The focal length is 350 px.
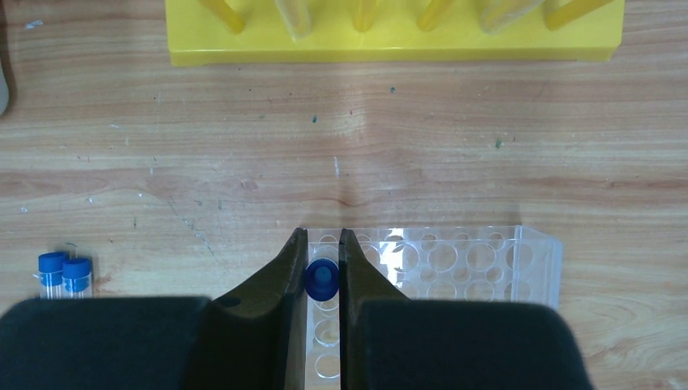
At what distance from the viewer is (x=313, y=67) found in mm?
190

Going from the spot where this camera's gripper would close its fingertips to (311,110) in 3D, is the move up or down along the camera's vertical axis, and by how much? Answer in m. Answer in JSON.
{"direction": "up", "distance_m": 0.065}

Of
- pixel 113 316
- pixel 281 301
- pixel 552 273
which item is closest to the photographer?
pixel 113 316

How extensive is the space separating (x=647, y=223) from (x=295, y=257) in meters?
0.214

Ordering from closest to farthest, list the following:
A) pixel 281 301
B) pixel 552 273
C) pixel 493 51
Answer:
pixel 281 301
pixel 493 51
pixel 552 273

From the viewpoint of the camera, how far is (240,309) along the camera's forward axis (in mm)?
67

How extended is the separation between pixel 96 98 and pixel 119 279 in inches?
4.12

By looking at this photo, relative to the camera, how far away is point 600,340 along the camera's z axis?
0.211m

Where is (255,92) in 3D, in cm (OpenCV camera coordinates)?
(-4.7, -5.5, 19.2)

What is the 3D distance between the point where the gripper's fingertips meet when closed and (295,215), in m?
0.056

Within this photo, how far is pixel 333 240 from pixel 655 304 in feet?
0.646

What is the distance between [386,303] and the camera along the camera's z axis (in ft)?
0.113

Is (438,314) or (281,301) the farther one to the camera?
(281,301)

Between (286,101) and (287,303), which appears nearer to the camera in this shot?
(287,303)

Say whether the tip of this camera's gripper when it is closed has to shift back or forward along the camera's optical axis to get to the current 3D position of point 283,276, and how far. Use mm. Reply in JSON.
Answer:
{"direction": "back", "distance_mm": 57}

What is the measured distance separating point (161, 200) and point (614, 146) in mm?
259

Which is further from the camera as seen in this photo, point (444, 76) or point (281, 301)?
point (444, 76)

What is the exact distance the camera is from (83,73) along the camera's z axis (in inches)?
7.49

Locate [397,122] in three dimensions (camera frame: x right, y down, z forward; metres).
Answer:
(0.031, -0.039, 0.194)

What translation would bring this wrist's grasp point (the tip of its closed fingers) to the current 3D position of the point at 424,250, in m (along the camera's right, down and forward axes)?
(0.055, 0.014, 0.053)

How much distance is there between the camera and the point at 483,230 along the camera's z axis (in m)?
0.201

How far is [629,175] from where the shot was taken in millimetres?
197

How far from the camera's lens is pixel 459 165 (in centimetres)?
19.7

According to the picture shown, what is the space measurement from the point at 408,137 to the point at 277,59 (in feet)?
0.272

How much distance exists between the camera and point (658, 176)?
0.197 meters

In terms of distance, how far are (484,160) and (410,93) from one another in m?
0.056

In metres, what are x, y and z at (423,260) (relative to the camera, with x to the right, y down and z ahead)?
(0.048, 0.039, 0.203)
